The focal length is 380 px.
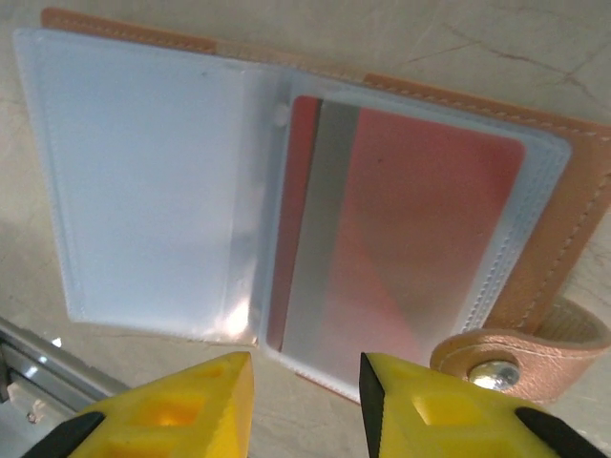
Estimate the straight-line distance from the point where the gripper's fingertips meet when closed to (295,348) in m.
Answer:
0.034

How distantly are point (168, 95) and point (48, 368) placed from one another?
243mm

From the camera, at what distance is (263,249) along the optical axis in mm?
115

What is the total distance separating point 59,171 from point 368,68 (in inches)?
3.54

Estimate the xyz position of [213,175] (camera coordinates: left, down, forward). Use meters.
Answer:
(0.025, -0.016, 0.107)

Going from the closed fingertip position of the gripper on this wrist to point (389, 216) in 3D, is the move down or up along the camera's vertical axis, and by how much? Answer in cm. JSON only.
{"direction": "up", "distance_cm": 3.9}

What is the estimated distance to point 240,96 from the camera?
0.096 m

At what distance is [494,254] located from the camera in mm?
90

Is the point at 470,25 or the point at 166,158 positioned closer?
the point at 470,25

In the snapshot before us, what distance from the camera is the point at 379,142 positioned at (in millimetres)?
89

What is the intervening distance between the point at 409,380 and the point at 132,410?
5.2cm

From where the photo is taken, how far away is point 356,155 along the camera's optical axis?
92 millimetres

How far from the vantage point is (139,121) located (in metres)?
0.101

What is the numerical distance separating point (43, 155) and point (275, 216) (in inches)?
2.64

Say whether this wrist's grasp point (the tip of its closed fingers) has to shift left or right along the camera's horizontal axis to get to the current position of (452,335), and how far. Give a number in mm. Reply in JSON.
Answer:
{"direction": "right", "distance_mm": 39}

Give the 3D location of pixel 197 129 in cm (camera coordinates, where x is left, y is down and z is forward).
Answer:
(2.8, -2.7, 10.2)

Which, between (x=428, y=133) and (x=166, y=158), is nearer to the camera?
(x=428, y=133)

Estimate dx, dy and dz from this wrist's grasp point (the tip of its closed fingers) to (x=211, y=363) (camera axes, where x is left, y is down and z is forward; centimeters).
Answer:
(2.1, -0.6, -1.0)

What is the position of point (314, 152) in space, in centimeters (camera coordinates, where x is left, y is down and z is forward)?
(-0.3, -2.0, 9.6)

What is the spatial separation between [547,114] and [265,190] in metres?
0.070

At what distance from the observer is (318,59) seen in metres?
0.097

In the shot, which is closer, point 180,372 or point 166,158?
point 180,372

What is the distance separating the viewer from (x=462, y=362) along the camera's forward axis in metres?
0.096

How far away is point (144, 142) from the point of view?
10.4 cm

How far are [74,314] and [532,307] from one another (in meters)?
0.145
